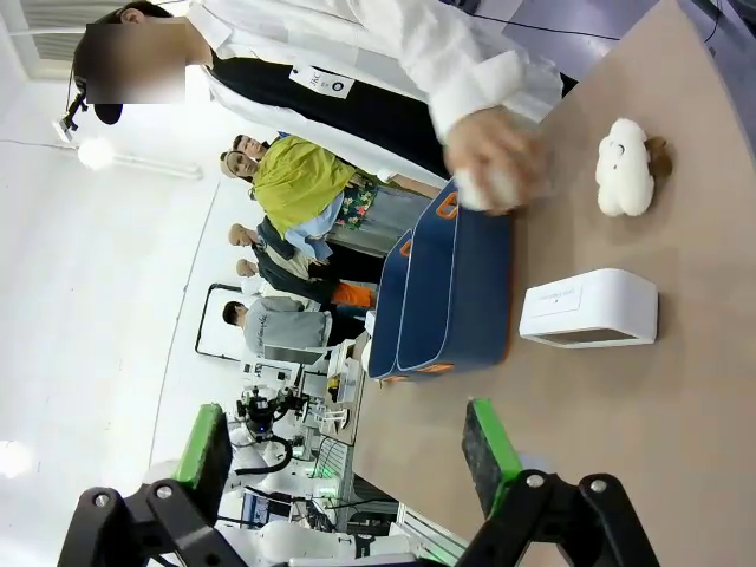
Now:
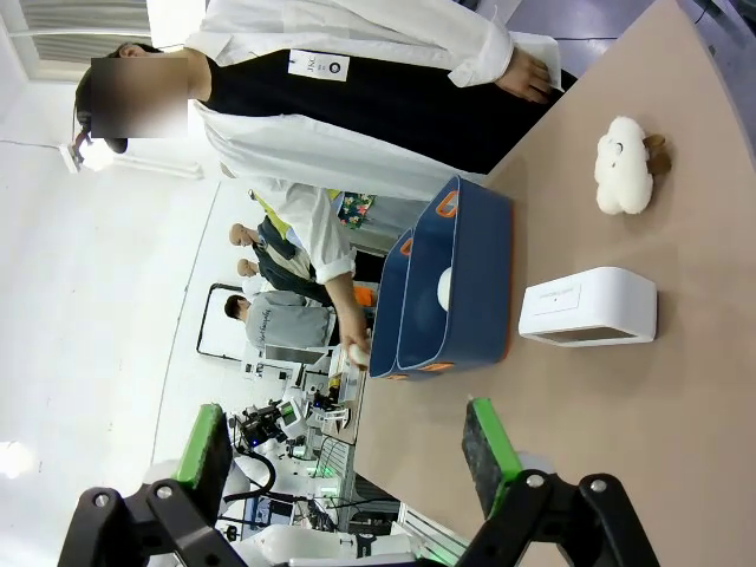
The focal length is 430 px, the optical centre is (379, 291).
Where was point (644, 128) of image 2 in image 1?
[645, 130]
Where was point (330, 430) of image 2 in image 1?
[328, 431]
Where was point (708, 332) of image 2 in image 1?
[708, 334]
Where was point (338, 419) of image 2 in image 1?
[336, 420]
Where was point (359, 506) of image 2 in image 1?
[358, 506]
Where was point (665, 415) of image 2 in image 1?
[665, 416]
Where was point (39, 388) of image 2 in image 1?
[38, 387]
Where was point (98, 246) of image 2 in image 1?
[97, 245]
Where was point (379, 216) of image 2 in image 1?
[379, 217]
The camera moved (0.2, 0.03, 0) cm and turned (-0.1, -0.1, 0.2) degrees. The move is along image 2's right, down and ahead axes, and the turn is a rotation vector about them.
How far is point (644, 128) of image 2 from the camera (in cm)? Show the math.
Same point in image 1: (645, 130)
Lens distortion: too large to triangulate
Depth by eye ≈ 35.3 cm
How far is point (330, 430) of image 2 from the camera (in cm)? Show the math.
Same point in image 1: (328, 431)
Lens distortion: small
Without the rotation = (328, 431) rotated by (0.1, 0.1, -0.2) degrees = (329, 430)
Disparity in x = 329 − 330 = -1 px, too small to triangulate
Depth by eye ≈ 256.0 cm
